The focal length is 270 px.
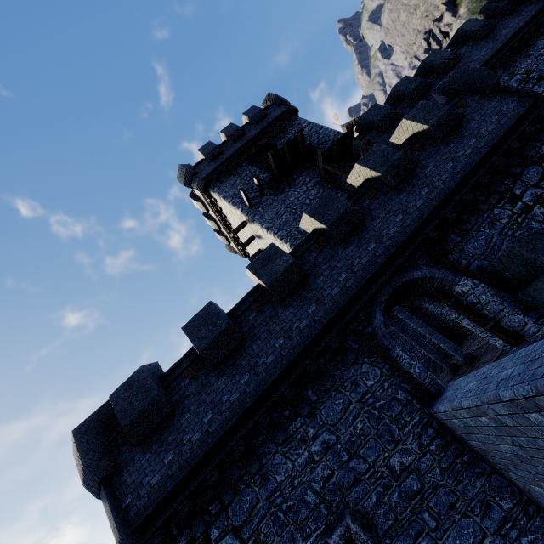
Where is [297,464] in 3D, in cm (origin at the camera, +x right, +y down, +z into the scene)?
(67, 517, 731)

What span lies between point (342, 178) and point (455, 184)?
915cm

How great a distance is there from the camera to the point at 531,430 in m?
3.55

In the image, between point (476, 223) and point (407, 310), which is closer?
point (476, 223)

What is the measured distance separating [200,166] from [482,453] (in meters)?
22.9

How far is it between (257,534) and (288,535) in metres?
0.79

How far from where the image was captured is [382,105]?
53.2ft

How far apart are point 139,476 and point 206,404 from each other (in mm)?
2595

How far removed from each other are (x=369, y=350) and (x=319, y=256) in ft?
11.5

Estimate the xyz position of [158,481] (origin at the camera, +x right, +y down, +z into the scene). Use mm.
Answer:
(-3145, 5807, 7539)

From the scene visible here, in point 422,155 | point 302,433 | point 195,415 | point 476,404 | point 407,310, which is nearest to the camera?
point 476,404

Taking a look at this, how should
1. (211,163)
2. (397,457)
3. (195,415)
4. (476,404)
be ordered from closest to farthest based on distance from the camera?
(476,404)
(397,457)
(195,415)
(211,163)

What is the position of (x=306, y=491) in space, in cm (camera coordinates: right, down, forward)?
(88, 564, 698)

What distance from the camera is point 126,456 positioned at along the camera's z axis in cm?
808

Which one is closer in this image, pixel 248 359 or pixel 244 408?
pixel 244 408

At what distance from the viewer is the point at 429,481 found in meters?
6.48

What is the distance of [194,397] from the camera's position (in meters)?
8.41

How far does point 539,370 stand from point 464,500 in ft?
17.6

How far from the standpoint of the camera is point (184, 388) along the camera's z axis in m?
8.64

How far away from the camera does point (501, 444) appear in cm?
472

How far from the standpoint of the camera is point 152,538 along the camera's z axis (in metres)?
7.03

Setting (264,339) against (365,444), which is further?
(264,339)

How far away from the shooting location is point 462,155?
10.2 meters
